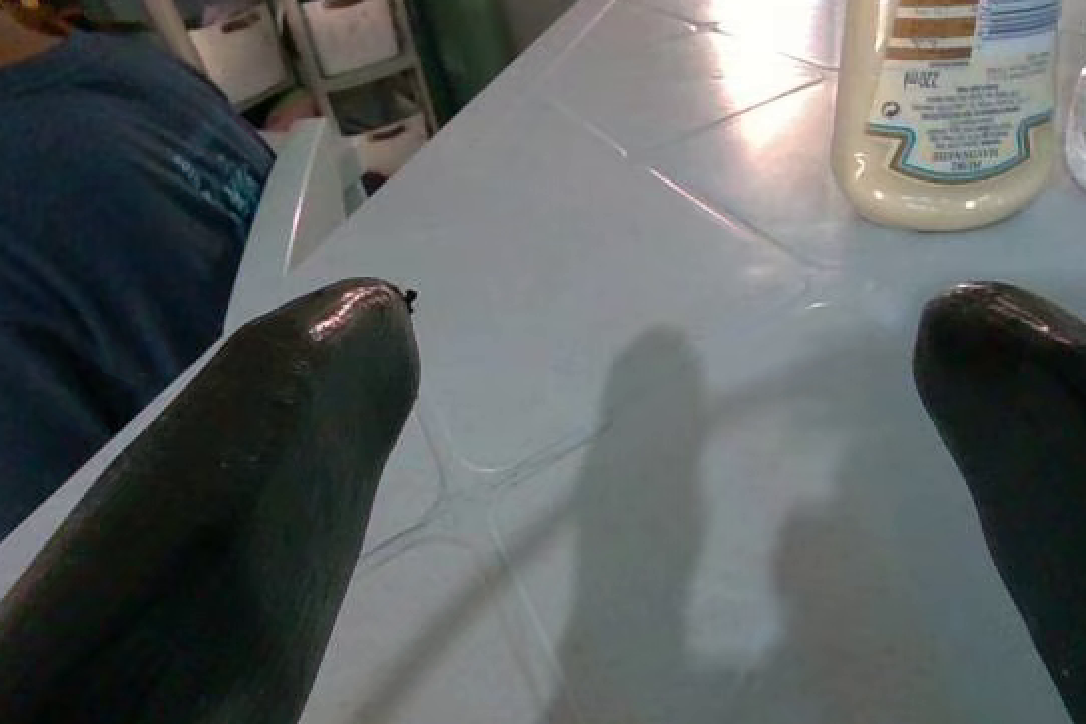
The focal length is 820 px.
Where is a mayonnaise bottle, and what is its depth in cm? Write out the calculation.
Pixel: (958, 19)
Edges: (846, 6), (1060, 16)
Size in pixels = √((1060 − 846)² + (16 − 6)²) = 214 px
Real size ≈ 5.3 cm
Distance = focal length × real size ÷ size in pixels = 820 × 5.3 ÷ 214 = 20.3 cm
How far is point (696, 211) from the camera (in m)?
0.266
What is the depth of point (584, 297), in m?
0.229
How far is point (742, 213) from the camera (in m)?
0.261
